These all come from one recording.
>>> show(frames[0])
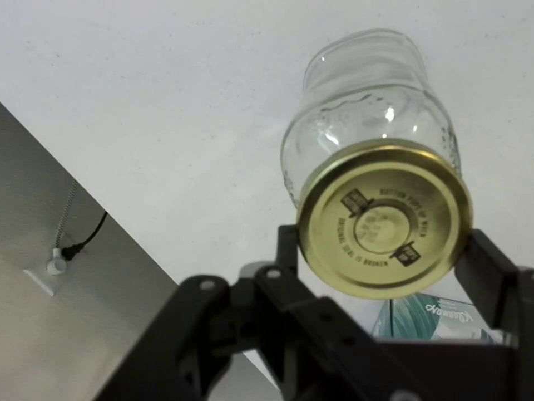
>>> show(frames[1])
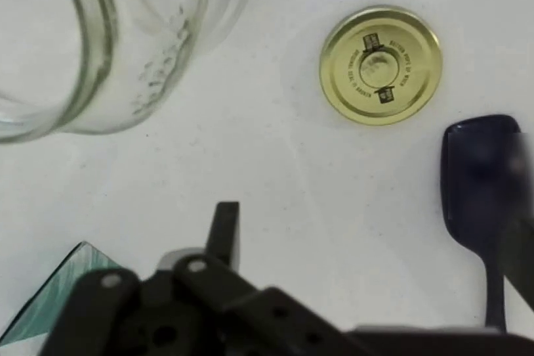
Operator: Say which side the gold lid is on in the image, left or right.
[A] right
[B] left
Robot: [A]
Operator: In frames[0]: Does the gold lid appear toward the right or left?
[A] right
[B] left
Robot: [A]
